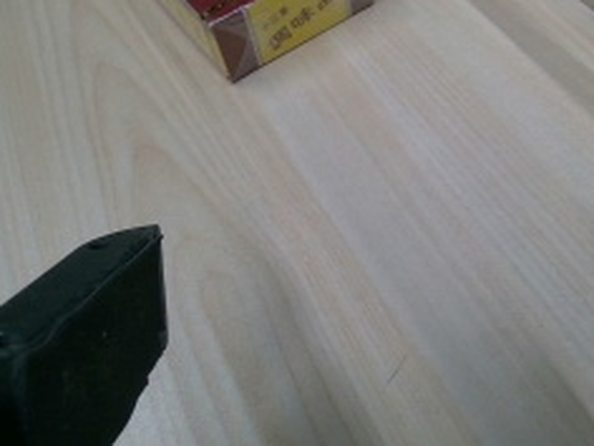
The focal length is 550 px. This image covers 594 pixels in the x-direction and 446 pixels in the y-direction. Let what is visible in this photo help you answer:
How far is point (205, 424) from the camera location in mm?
128

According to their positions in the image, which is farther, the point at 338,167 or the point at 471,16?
the point at 471,16

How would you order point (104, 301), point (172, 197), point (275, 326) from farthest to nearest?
1. point (172, 197)
2. point (275, 326)
3. point (104, 301)

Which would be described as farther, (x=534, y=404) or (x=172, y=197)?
(x=172, y=197)

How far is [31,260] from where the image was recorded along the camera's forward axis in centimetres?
16.0

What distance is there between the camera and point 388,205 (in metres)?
0.147

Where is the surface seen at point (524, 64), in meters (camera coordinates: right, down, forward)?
(0.071, -0.050, 0.163)

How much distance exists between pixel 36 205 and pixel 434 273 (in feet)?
0.384

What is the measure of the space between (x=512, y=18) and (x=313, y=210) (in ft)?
0.313

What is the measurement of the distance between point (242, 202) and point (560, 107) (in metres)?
0.096

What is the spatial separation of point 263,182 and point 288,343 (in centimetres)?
4.8

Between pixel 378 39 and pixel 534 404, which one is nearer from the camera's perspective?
pixel 534 404

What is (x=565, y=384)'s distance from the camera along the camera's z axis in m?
0.116

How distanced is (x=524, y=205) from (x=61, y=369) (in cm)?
11.6

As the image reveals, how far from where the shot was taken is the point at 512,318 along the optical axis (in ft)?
0.413

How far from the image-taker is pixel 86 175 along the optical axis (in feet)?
0.564

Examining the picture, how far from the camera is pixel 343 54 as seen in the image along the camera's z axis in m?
0.178

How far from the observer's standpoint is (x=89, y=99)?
188mm

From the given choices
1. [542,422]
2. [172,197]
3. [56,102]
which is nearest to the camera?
[542,422]

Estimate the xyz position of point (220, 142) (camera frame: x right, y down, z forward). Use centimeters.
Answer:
(-2.3, -2.5, 16.9)

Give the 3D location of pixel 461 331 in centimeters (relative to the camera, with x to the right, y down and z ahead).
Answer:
(3.9, 2.6, 12.7)

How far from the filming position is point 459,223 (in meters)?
0.141
